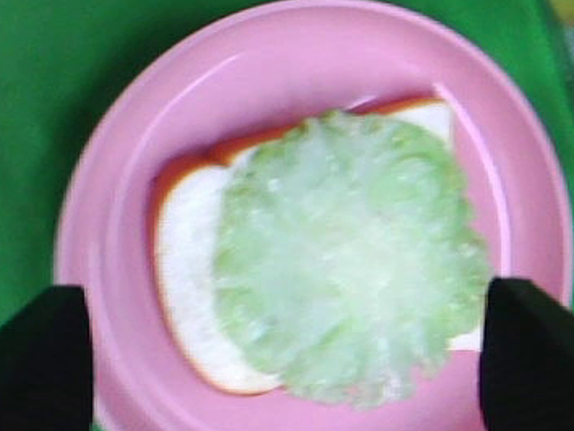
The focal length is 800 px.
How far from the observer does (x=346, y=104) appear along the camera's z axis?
325mm

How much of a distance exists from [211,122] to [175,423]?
116 mm

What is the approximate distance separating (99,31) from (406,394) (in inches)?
7.41

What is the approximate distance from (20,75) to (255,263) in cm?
11.1

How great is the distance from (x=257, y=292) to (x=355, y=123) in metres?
0.07

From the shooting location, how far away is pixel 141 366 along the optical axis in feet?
1.02

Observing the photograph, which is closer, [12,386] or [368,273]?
[12,386]

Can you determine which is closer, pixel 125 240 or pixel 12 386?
pixel 12 386

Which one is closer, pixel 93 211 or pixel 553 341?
pixel 553 341

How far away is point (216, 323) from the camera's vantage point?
0.997 feet

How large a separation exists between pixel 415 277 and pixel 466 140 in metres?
0.06

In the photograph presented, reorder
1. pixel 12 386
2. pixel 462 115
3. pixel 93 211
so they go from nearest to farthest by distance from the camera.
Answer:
pixel 12 386, pixel 93 211, pixel 462 115

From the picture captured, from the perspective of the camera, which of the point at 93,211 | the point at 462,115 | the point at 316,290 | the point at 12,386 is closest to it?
the point at 12,386

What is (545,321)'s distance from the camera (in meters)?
0.10

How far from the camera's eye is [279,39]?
0.995 feet

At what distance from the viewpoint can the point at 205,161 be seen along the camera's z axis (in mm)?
299

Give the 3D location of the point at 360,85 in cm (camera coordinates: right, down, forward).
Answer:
(3.0, -5.3, 32.3)

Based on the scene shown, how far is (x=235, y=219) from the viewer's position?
0.977 ft

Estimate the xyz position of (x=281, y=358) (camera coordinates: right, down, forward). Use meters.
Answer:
(-0.002, 0.054, 0.311)

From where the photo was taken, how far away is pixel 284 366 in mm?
312

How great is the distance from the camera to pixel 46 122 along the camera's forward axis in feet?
0.97

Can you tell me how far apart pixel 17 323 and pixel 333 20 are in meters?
0.22

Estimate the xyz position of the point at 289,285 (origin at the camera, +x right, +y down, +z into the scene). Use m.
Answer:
(0.001, 0.026, 0.307)
